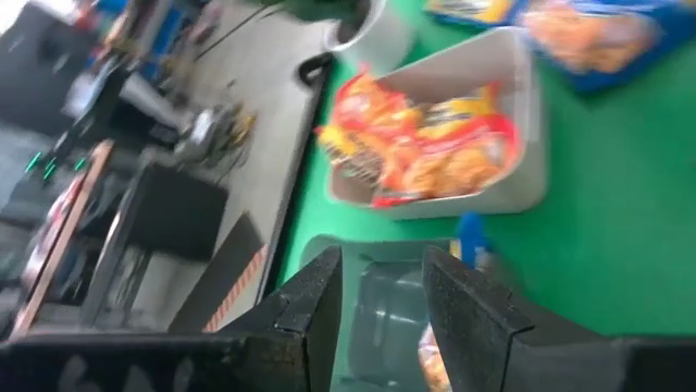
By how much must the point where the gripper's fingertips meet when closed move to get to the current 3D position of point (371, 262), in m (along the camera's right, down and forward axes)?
(0.012, 0.052, 0.284)

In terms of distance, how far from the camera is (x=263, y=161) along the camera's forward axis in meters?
2.51

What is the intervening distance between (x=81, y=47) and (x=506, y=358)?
132.36 inches

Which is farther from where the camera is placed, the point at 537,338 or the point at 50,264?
the point at 50,264

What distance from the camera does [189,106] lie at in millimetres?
3415

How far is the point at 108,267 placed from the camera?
2560 millimetres

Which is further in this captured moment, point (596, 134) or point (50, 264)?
point (50, 264)

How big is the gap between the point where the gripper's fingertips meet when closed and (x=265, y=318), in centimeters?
5.3

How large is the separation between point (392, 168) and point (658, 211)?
19.0 cm

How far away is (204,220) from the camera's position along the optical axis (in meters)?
2.54

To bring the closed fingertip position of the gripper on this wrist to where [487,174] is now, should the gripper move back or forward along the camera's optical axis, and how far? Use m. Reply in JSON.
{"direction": "forward", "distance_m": 0.186}

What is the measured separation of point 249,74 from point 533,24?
333.7 cm

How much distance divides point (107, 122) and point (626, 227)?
3.23 metres

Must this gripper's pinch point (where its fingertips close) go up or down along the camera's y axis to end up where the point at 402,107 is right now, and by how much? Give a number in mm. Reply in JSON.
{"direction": "up", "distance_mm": 100}

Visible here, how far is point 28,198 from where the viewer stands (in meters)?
2.80

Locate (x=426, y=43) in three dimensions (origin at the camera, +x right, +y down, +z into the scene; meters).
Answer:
(0.100, -0.206, 0.463)

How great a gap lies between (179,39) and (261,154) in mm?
3022

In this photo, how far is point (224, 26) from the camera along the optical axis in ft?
14.70

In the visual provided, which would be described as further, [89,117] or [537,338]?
[89,117]

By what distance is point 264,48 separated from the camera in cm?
329.1

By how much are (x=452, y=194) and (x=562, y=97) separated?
0.14 meters

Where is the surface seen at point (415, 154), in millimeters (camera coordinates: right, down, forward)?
(54, -38, 294)

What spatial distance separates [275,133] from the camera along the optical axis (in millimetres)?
2538

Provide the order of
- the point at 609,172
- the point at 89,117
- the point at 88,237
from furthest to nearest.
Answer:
the point at 88,237 > the point at 89,117 > the point at 609,172

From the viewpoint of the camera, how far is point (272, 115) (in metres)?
2.68

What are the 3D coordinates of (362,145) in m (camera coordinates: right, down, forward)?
(0.011, -0.052, 0.342)

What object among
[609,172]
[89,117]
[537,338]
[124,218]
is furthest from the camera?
[89,117]
